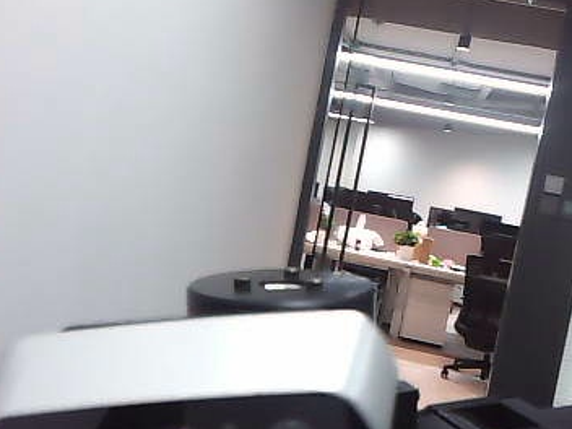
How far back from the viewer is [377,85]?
13.341ft

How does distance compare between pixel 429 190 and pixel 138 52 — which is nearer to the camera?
pixel 138 52

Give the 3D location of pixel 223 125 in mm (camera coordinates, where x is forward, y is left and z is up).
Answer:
(2105, 173, 248)

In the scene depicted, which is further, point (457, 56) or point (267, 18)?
point (457, 56)

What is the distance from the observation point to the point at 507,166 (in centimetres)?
399.4

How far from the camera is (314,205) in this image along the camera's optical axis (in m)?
3.62

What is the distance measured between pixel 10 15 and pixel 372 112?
3.14 m

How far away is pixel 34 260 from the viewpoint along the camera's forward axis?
127.9cm

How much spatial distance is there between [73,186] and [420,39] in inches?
111.02

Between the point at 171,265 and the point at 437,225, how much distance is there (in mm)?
2460

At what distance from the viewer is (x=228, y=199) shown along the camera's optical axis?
2.28m

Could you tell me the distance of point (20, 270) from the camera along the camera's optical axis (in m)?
1.24

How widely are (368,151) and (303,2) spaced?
1.40m

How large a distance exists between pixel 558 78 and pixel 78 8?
8.602 ft

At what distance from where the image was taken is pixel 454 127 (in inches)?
159.98

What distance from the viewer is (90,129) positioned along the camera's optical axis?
4.530 ft

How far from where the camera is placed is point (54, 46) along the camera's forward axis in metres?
1.23

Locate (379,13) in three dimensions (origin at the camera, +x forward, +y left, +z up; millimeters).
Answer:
(3697, -468, 1002)

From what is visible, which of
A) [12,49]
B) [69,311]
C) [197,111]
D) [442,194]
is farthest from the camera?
[442,194]

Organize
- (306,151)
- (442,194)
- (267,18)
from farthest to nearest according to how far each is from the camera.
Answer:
(442,194), (306,151), (267,18)

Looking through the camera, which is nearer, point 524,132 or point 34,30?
point 34,30

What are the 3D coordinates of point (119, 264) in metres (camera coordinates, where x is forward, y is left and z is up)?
(1.598, 0.350, -0.106)

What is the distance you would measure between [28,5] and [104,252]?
1.769 feet
